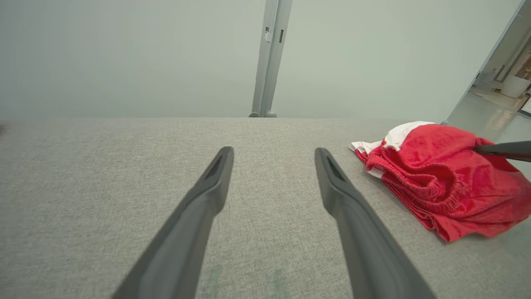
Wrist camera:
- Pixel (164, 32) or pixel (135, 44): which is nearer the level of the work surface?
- It's pixel (135, 44).
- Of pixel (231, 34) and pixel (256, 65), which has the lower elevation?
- It's pixel (256, 65).
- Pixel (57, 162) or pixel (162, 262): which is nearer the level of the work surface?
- It's pixel (57, 162).
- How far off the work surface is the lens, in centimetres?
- It's 16.4 centimetres up.
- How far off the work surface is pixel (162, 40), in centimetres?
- Its height is 6.4 centimetres.
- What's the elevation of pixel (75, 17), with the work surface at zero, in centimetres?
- It's 9.9 centimetres up.
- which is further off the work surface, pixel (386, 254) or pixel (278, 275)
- It's pixel (386, 254).
